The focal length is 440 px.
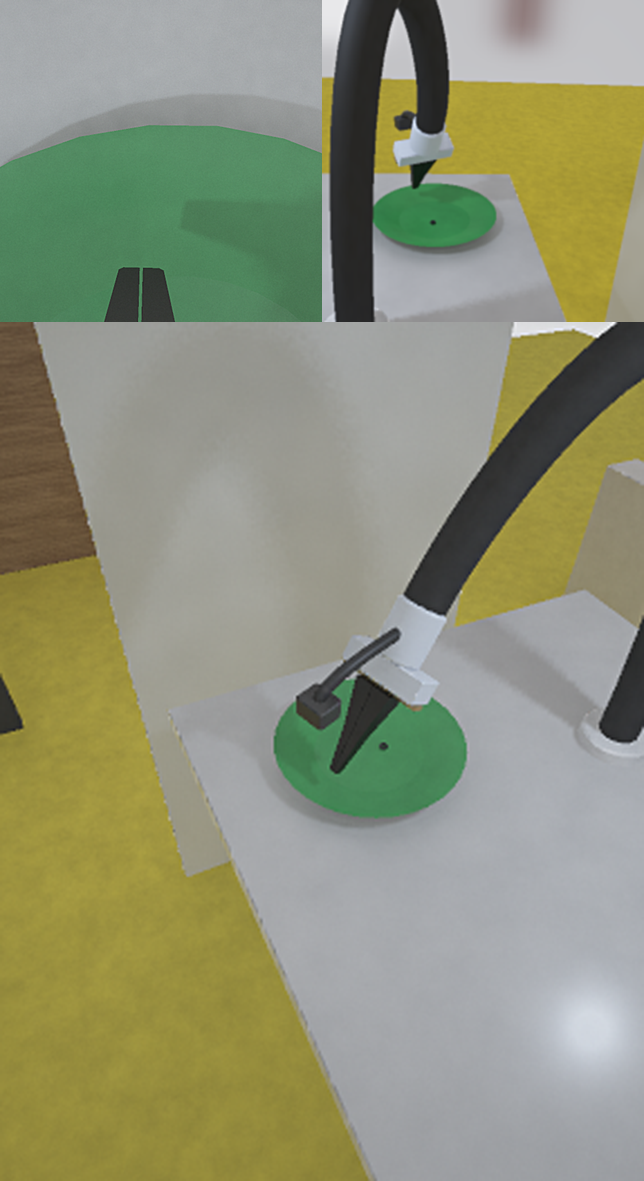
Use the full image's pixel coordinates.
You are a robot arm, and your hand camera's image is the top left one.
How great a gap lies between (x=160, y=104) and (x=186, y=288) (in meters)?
0.063

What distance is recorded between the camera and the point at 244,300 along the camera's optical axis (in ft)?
0.500

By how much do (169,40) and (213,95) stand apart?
0.079ft

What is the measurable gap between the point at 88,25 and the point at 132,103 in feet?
0.099

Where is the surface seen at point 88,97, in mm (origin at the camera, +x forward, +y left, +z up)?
(149, 24, 22)

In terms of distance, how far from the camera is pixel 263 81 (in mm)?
155

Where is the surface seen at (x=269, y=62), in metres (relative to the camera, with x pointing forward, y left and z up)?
(0.155, -0.038, 0.034)

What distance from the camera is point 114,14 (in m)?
0.149

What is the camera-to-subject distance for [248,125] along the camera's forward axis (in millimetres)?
155

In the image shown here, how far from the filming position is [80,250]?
141mm

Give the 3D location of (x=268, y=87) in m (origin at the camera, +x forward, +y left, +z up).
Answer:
(0.155, -0.038, 0.026)

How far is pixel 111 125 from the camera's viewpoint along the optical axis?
15.0cm

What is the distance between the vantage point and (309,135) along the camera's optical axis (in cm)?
15.7

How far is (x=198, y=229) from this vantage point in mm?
144

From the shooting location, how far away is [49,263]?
0.140m
